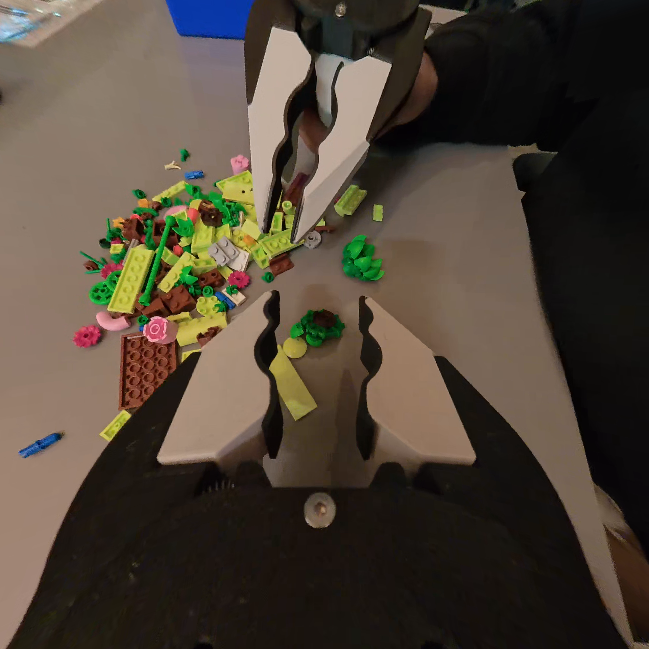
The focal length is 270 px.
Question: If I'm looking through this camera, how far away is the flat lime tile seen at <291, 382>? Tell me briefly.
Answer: Maybe 173mm.

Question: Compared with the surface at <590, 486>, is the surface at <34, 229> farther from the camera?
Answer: Yes

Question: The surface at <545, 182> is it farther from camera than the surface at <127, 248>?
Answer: Yes

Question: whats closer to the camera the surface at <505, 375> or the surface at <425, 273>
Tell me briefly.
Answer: The surface at <505, 375> is in front.

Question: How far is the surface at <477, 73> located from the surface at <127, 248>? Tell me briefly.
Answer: They're about 335mm apart.

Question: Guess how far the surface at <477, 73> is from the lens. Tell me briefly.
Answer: About 246mm from the camera.

